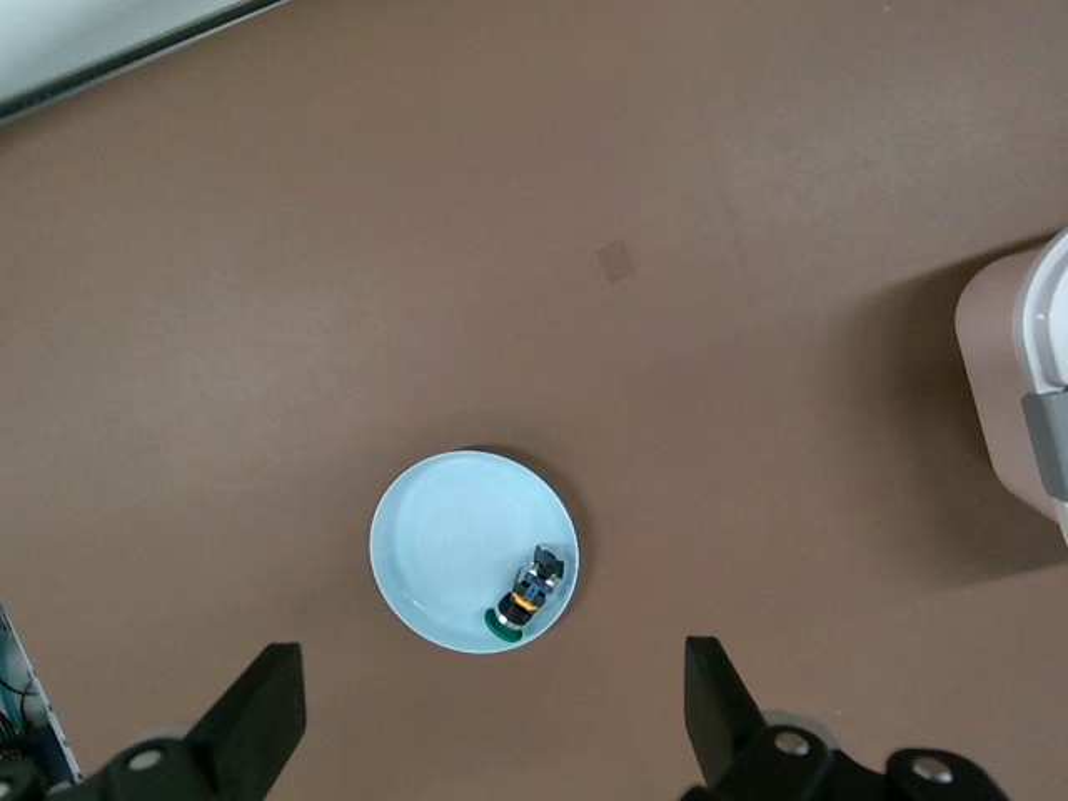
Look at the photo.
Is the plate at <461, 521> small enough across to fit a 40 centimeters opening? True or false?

True.

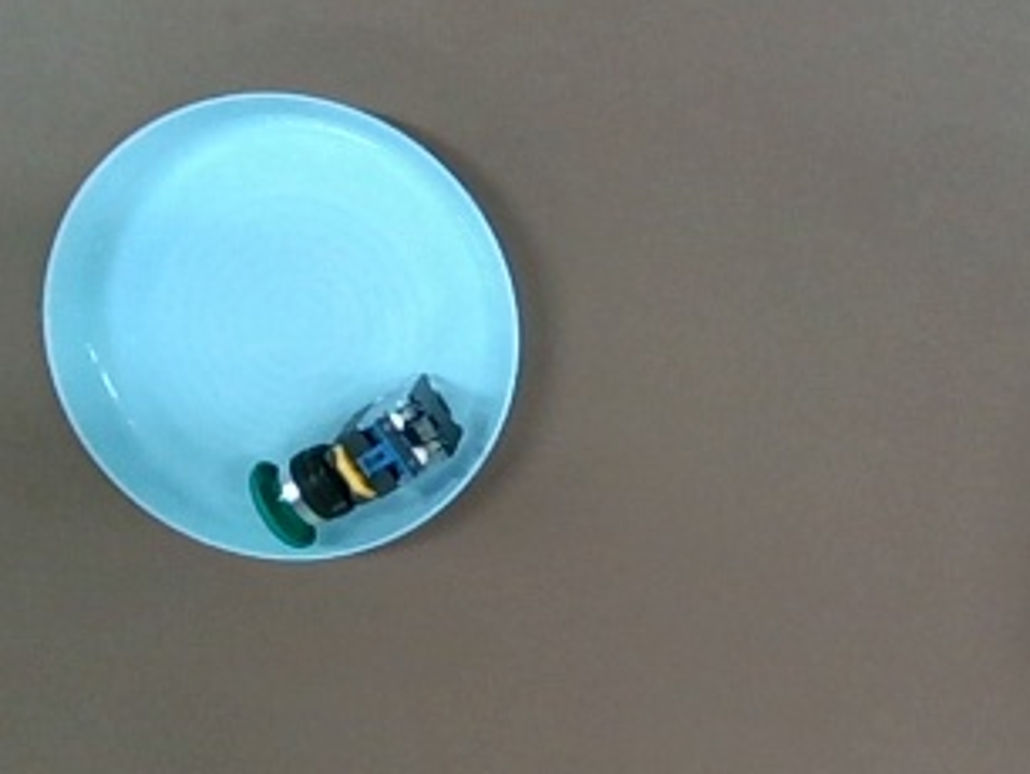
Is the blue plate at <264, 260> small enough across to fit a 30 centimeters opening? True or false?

True.

